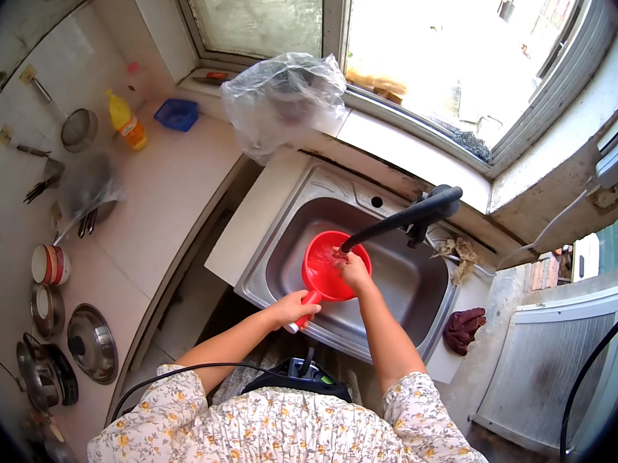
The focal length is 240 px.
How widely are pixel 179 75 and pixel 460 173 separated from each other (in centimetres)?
89.7

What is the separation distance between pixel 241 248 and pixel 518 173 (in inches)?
27.41

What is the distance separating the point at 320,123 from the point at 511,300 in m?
1.811

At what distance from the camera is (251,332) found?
1.298ft

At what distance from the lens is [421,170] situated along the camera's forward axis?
508 millimetres

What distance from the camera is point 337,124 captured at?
0.526 metres

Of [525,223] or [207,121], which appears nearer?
[525,223]

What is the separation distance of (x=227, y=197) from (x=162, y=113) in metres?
0.482

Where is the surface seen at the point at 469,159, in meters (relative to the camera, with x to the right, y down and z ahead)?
(0.417, -0.179, 0.496)

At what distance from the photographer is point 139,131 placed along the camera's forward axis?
0.596 m

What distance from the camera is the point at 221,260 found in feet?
1.899

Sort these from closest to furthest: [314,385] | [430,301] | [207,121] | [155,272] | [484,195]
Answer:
[314,385], [484,195], [155,272], [430,301], [207,121]

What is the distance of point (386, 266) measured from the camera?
77.9 centimetres

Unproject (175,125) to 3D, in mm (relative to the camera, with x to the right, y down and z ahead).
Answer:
(-478, -374, 699)

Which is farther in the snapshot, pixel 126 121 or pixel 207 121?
pixel 207 121

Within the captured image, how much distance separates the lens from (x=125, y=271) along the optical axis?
0.569 m

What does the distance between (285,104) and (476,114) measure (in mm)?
2974

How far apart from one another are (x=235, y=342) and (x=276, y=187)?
39.7 centimetres

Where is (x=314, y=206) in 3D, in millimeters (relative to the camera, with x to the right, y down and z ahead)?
(17, -78, 754)

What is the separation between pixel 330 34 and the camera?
14.72 inches

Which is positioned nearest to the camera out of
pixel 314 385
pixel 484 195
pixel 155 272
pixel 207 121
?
pixel 314 385

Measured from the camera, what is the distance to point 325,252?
0.631 meters

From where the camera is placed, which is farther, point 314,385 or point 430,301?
point 430,301
